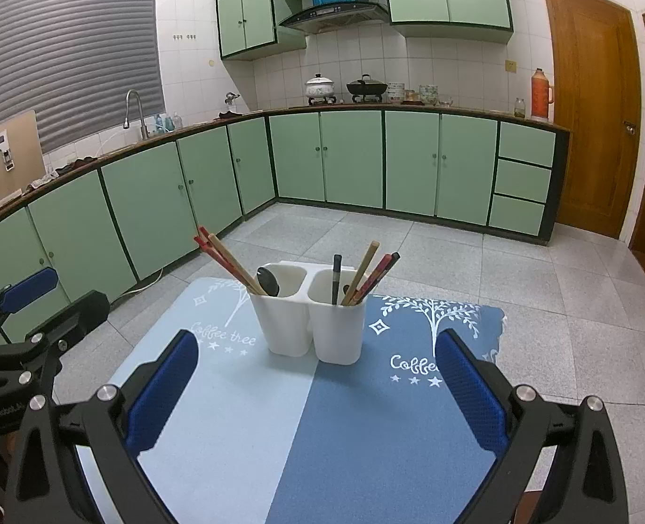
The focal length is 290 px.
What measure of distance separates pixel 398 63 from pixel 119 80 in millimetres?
2071

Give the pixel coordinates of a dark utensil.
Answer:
(337, 277)

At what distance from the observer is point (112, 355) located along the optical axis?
3.343 ft

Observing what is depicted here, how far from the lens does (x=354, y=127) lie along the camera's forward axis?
1.755 m

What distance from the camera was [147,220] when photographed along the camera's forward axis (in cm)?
136.2

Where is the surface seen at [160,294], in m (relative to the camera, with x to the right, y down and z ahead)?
(-0.882, 0.186, 1.396)

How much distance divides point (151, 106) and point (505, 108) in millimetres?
2611

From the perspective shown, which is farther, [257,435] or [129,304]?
[129,304]

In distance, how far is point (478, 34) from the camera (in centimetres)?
124.0

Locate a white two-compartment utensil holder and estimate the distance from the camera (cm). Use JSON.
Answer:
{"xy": [310, 321], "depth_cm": 36.5}

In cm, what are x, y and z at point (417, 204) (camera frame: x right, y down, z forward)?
(63.7, -38.3, 182.7)

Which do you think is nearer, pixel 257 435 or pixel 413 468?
pixel 413 468

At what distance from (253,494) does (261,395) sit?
0.142m

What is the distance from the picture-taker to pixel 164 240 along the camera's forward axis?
1491 mm

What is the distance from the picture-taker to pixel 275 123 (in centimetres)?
201.3

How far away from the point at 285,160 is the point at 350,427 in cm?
212.1

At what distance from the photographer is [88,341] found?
1.074 metres

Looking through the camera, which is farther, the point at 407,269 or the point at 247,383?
the point at 407,269

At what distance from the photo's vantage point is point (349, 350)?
0.373 metres

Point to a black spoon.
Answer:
(268,282)
